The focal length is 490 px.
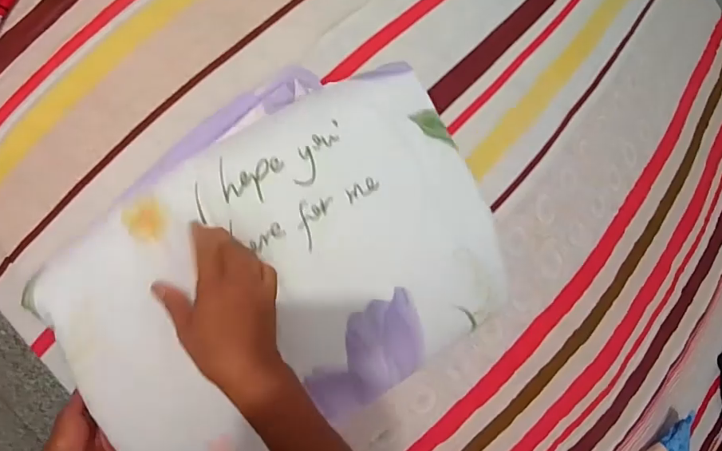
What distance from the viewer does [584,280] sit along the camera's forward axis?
77.8cm

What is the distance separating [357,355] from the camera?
1.654 feet

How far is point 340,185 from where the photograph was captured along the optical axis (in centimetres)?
49.1

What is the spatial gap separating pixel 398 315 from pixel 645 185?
0.617 meters

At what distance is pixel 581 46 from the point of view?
0.779m

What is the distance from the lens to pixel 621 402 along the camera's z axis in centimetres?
82.8

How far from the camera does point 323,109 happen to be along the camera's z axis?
0.502 meters

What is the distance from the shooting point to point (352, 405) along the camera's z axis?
0.536m

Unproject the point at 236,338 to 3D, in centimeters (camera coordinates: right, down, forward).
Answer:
(-9.9, 9.2, 38.2)

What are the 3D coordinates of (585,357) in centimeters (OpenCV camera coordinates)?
(41.1, 21.4, 78.2)

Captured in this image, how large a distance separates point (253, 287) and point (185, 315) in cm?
6.5

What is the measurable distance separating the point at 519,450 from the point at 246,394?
0.591 m

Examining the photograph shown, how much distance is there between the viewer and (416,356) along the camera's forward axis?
1.797 feet

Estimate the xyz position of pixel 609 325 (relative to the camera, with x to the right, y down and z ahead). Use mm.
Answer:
(464, 165, 800)

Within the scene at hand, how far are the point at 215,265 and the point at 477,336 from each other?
0.440 meters

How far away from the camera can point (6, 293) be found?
519mm
